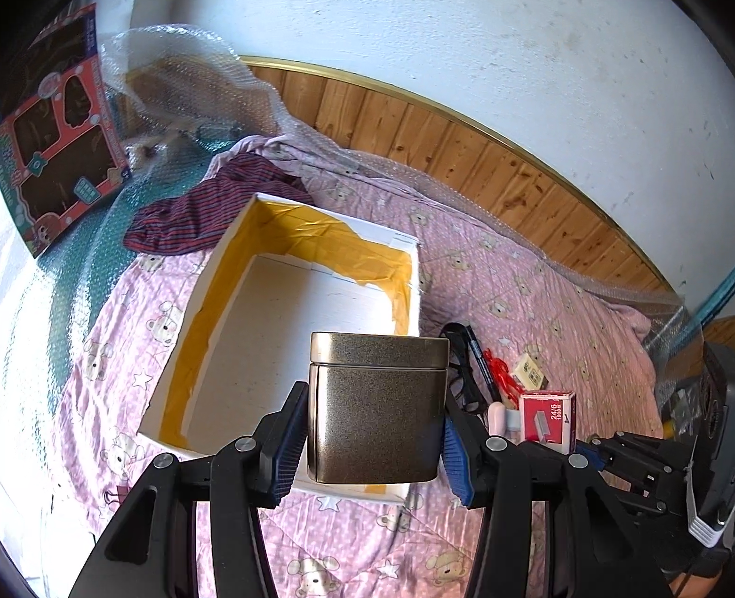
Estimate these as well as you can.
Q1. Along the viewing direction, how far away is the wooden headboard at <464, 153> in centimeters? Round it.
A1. about 55 centimetres

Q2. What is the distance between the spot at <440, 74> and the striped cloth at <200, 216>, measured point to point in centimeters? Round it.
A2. about 51 centimetres

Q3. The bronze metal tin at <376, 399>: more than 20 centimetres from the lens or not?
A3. no

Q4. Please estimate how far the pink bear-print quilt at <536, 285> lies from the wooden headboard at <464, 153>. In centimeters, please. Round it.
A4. about 35 centimetres

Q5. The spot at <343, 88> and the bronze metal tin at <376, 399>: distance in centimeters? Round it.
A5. about 62 centimetres

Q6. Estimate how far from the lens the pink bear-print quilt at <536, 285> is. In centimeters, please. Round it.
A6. about 62 centimetres

